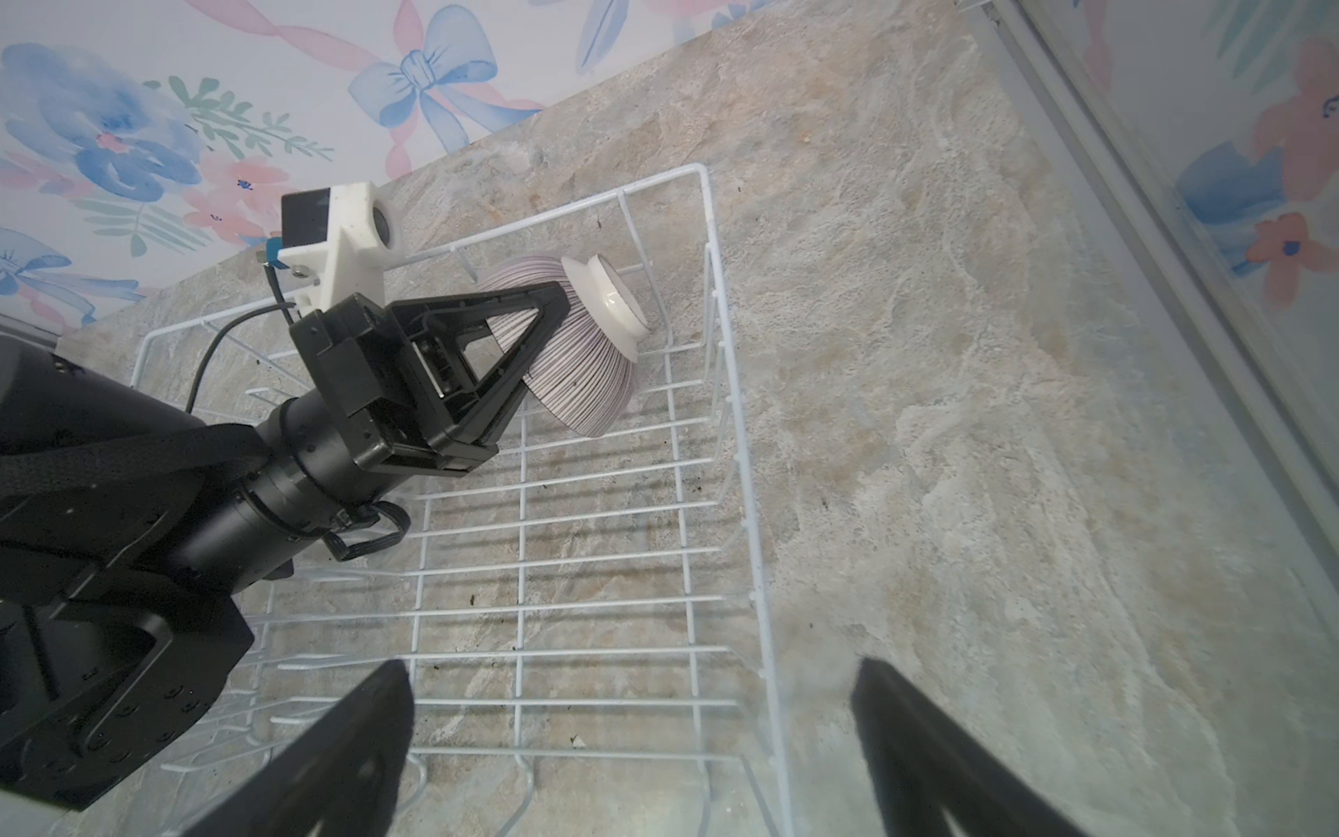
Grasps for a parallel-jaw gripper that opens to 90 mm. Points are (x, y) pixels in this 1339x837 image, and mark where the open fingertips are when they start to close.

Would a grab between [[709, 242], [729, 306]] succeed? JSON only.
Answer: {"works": false, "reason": "finger_hits_object"}

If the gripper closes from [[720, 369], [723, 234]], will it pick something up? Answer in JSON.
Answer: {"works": false, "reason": "blocked"}

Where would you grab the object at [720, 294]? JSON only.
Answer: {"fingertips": [[694, 305], [750, 293]]}

